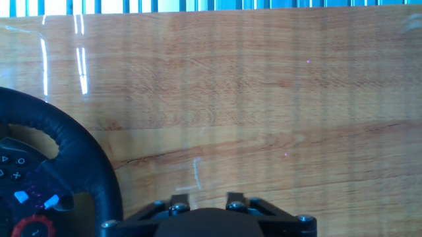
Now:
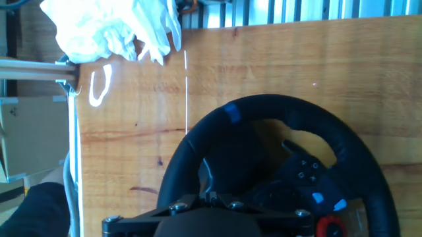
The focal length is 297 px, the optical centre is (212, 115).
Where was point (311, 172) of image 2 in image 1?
[15, 169]
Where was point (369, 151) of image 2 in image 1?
[94, 141]
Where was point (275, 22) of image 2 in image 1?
[19, 15]
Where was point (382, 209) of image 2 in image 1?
[104, 200]
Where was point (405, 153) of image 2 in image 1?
[155, 144]
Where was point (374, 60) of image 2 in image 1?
[118, 55]
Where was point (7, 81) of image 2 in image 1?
out of view
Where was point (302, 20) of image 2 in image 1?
[46, 14]
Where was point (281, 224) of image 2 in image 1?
on the gripper
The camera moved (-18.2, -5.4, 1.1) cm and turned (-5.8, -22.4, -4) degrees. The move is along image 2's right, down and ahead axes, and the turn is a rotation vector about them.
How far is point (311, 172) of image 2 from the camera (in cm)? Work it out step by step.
Match in image 1: (15, 169)
Lens distortion: small
With the camera's turn undone = (15, 169) rotated by (5.8, 22.4, 4) degrees = (153, 124)
Parallax in x = 153 − 311 = -158 px
Pixels from centre = 153 − 212 = -59 px
Depth = (focal length × move right − pixels from centre × move ahead) ÷ parallax = (297 × (-18.2) − (-59) × 1.1) ÷ (-158) = (-5405.4 − (-64.9)) ÷ (-158) = -5340.5 ÷ (-158) = 33.8 cm
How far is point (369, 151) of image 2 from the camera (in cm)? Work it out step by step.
Match in image 1: (94, 141)
Lens distortion: small
With the camera's turn undone = (94, 141) rotated by (5.8, 22.4, 4) degrees = (216, 106)
Parallax in x = 216 − 369 = -153 px
Pixels from centre = 216 − 212 = 4 px
Depth = (focal length × move right − pixels from centre × move ahead) ÷ parallax = (297 × (-18.2) − 4 × 1.1) ÷ (-153) = (-5405.4 − 4.4) ÷ (-153) = -5409.8 ÷ (-153) = 35.4 cm
